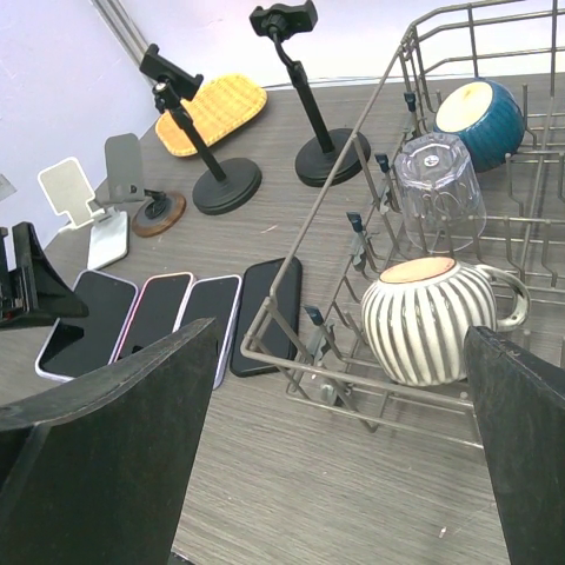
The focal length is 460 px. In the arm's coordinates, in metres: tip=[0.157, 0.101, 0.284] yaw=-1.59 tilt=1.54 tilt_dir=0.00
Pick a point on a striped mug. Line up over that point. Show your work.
Striped mug: pixel (420, 308)
Going straight down, the gripper lands at: (455, 512)
Gap right in the picture ~ 0.009 m (as if seen from straight overhead; perspective puts the point's pixel left of the landing spot)
Gap up in the picture ~ 0.098 m
Picture right, in the arm's axes = (cos(yaw), sin(yaw)) = (cos(-1.59), sin(-1.59)) = (-0.019, -1.000)
Picture up, in the arm's axes = (-sin(yaw), cos(yaw)) = (1.000, -0.019)
Move = gap right * picture right + gap up * picture up = 0.009 * (-0.019, -1.000) + 0.098 * (1.000, -0.019) = (0.098, -0.011) m
Goal = tip + move = (0.157, 0.101) + (0.098, -0.011) = (0.255, 0.090) m
Distance to move = sqrt(0.098**2 + (-0.011)**2) = 0.099 m
Lined up to begin with (within 0.02 m)? 0.099 >= 0.02, so no
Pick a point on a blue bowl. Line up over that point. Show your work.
Blue bowl: pixel (480, 112)
Going straight down, the gripper lands at: (455, 512)
Gap right in the picture ~ 0.084 m
Gap up in the picture ~ 0.321 m
Picture right, in the arm's axes = (cos(yaw), sin(yaw)) = (cos(-1.59), sin(-1.59)) = (-0.019, -1.000)
Picture up, in the arm's axes = (-sin(yaw), cos(yaw)) = (1.000, -0.019)
Move = gap right * picture right + gap up * picture up = 0.084 * (-0.019, -1.000) + 0.321 * (1.000, -0.019) = (0.319, -0.090) m
Goal = tip + move = (0.157, 0.101) + (0.319, -0.090) = (0.476, 0.011) m
Distance to move = sqrt(0.319**2 + (-0.090)**2) = 0.331 m
Lined up to begin with (within 0.02 m)? 0.331 >= 0.02, so no
